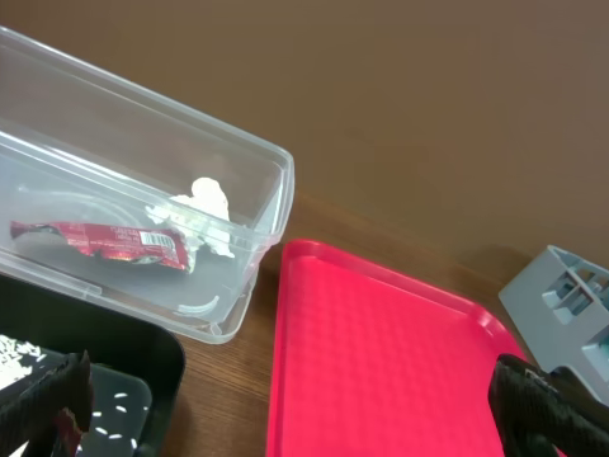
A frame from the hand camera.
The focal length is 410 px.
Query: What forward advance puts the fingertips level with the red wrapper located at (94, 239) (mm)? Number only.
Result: 203
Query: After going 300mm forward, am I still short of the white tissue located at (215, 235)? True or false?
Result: false
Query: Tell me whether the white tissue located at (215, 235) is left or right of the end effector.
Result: left
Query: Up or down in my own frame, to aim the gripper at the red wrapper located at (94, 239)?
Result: down
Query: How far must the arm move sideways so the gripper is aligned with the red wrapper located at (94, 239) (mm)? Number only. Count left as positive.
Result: +150
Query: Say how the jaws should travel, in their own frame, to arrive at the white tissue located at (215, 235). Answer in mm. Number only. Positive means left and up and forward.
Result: (+51, -51, +171)
